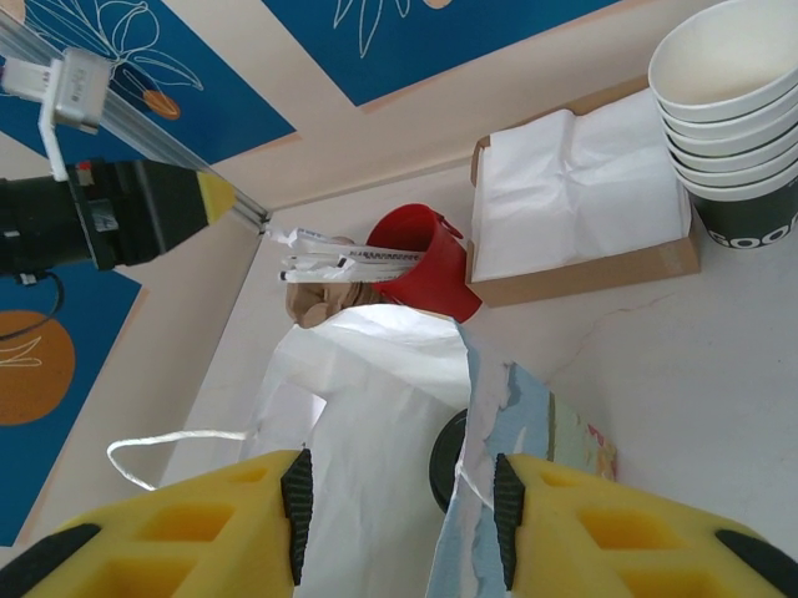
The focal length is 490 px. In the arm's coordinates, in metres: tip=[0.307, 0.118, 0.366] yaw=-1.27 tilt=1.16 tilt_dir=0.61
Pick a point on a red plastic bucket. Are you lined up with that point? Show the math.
Red plastic bucket: pixel (433, 287)
Spot straight below the gripper: (691, 587)
Offset right in the picture ≈ -0.150 m
Offset up in the picture ≈ 0.268 m
Picture right, in the arm's axes = (cos(yaw), sin(yaw)) = (cos(-1.27), sin(-1.27)) = (0.296, -0.955)
Picture up, in the arm's axes = (-sin(yaw), cos(yaw)) = (0.955, 0.296)
Move = offset right × picture right + offset up × picture up = -0.150 × (0.296, -0.955) + 0.268 × (0.955, 0.296) = (0.212, 0.223) m
Goal = tip + move = (0.307, 0.118) + (0.212, 0.223) = (0.519, 0.341) m
Length of the move = √(0.212² + 0.223²) = 0.308 m
Lined up (within 0.02 m)? 0.308 ≥ 0.02, so no
